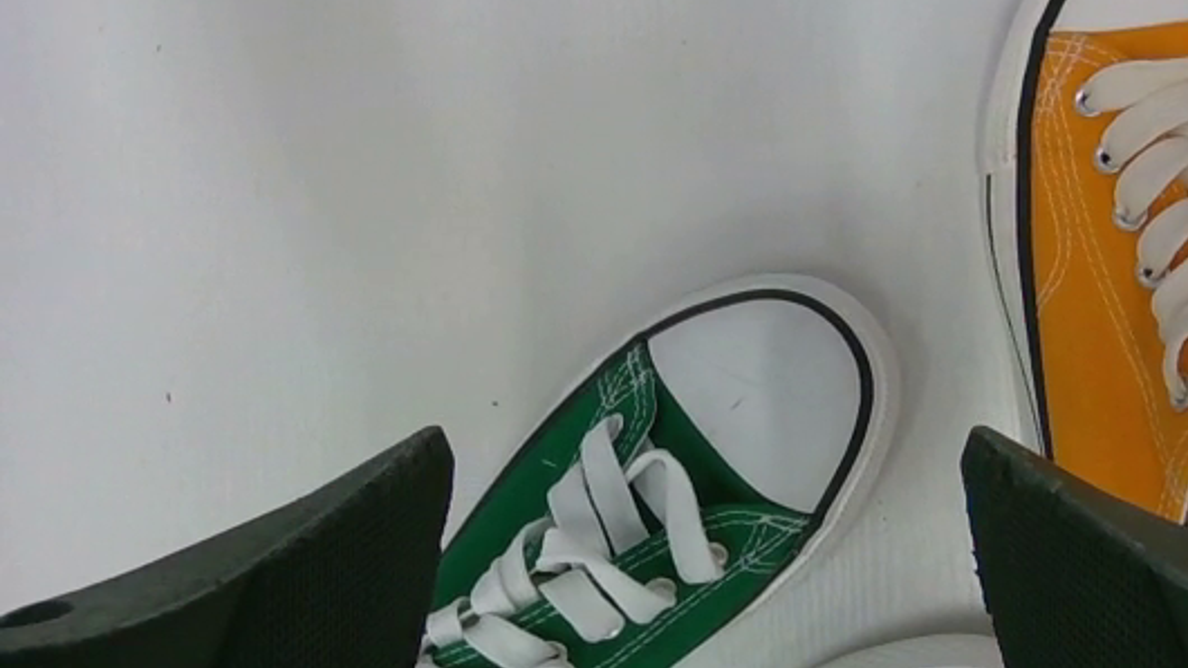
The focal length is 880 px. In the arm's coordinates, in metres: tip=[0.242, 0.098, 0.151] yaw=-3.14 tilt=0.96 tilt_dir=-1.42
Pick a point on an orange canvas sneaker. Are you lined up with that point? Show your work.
Orange canvas sneaker: at (1157, 216)
Going straight down, the gripper lands at: (777, 426)
Offset right in the image ≈ 0.101 m
Offset up in the image ≈ 0.054 m
Image right, in the arm's axes = (cos(yaw), sin(yaw)) = (cos(-3.14), sin(-3.14)) = (-1.000, -0.002)
Image up, in the arm's axes = (-sin(yaw), cos(yaw)) = (0.002, -1.000)
Move = offset right · image right + offset up · image up = 0.101 · (-1.000, -0.002) + 0.054 · (0.002, -1.000) = (-0.101, -0.054) m
Goal = tip + move = (0.242, 0.098) + (-0.101, -0.054) = (0.141, 0.044) m
Length of the move = √((-0.101)² + (-0.054)²) = 0.115 m
Lined up (within 0.02 m)? 0.115 ≥ 0.02, so no
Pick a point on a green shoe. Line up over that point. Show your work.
Green shoe: at (709, 458)
Going straight down, the gripper lands at: (777, 426)
Offset right in the image ≈ -0.019 m
Offset up in the image ≈ -0.009 m
Image right, in the arm's axes = (cos(yaw), sin(yaw)) = (cos(-3.14), sin(-3.14)) = (-1.000, -0.002)
Image up, in the arm's axes = (-sin(yaw), cos(yaw)) = (0.002, -1.000)
Move = offset right · image right + offset up · image up = -0.019 · (-1.000, -0.002) + (-0.009) · (0.002, -1.000) = (0.019, 0.009) m
Goal = tip + move = (0.242, 0.098) + (0.019, 0.009) = (0.261, 0.107) m
Length of the move = √(0.019² + 0.009²) = 0.021 m
Lined up before moving (within 0.02 m)? 0.021 ≥ 0.02, so no
